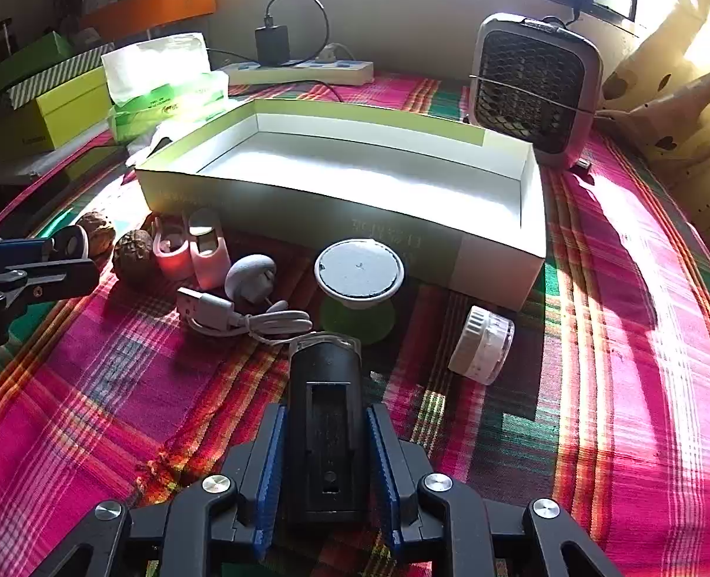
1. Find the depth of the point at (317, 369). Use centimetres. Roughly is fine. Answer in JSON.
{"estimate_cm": 12}
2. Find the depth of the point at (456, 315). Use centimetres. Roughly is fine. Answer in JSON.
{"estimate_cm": 16}
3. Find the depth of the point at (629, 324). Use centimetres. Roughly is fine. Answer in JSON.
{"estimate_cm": 16}
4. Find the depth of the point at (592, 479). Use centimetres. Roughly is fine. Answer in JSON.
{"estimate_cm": 11}
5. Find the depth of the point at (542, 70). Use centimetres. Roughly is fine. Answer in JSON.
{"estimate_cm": 23}
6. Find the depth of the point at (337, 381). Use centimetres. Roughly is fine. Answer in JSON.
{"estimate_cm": 11}
